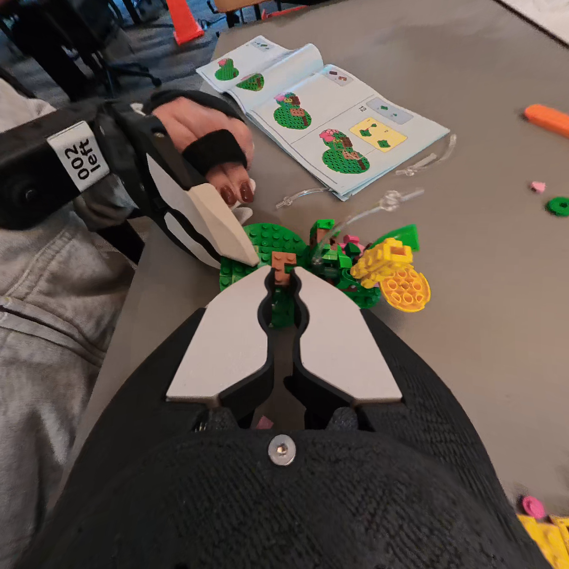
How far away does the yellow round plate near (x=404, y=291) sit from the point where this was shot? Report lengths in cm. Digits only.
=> 13.8
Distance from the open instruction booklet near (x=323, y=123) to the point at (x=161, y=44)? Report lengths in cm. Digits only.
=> 351.0
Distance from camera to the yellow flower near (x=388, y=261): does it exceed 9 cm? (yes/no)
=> Yes.
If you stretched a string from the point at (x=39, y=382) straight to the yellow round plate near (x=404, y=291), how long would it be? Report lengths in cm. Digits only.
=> 23.1
